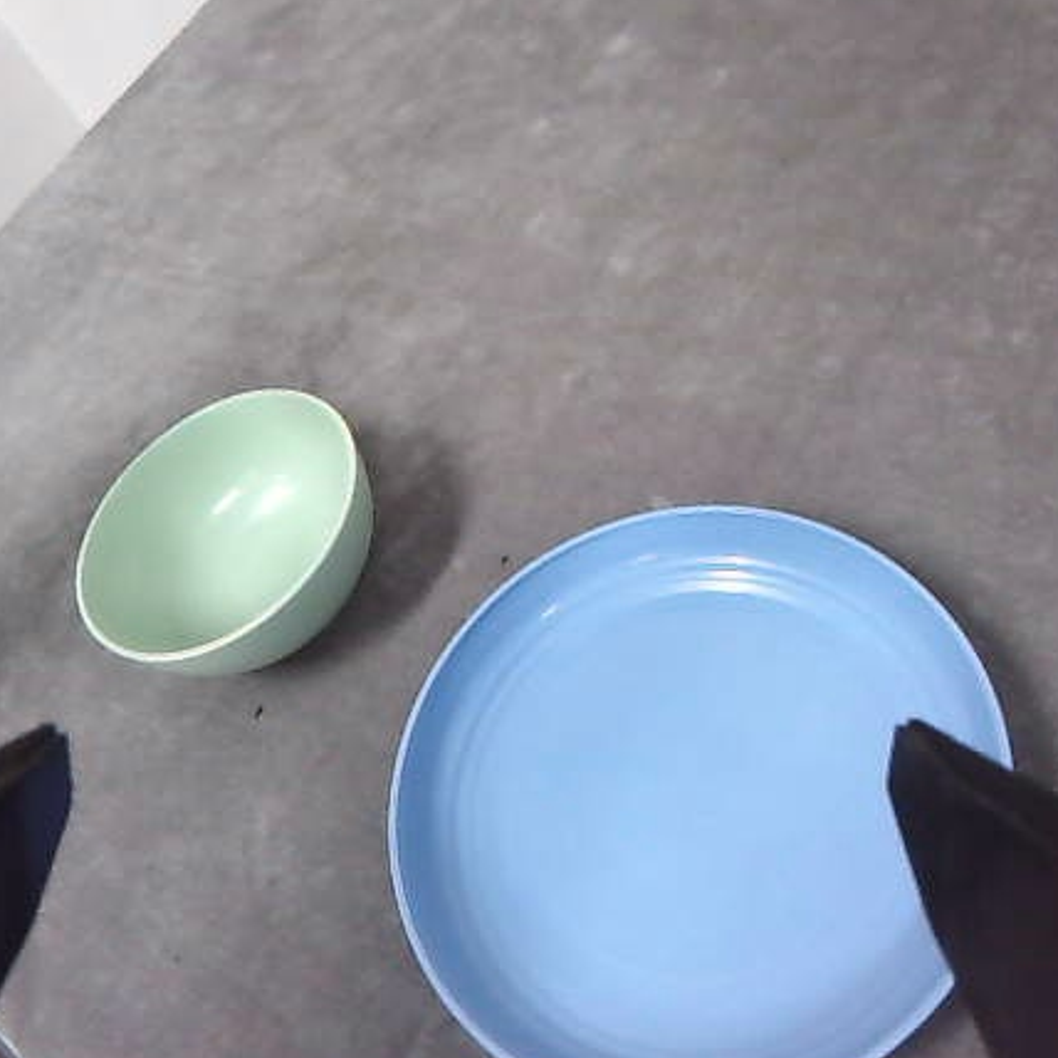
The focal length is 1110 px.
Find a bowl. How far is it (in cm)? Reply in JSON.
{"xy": [223, 530], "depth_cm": 53.6}
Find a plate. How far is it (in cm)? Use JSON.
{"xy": [695, 787], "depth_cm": 37.1}
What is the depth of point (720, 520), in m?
0.404
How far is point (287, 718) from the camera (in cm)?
45.8
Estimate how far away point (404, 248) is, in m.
0.611
